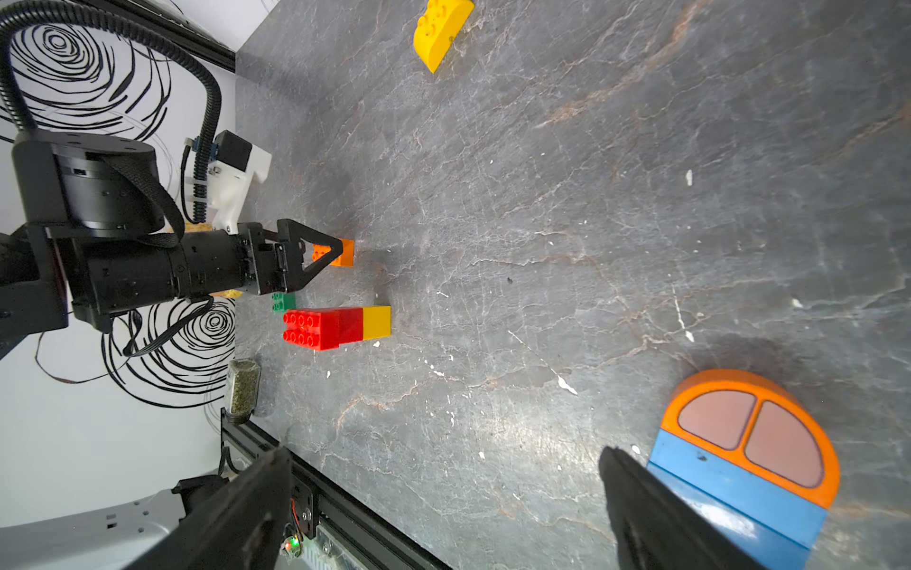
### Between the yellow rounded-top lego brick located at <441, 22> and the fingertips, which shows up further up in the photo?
the yellow rounded-top lego brick located at <441, 22>

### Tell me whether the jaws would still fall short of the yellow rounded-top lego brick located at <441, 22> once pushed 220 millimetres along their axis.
yes

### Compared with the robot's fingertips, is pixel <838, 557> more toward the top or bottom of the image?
bottom

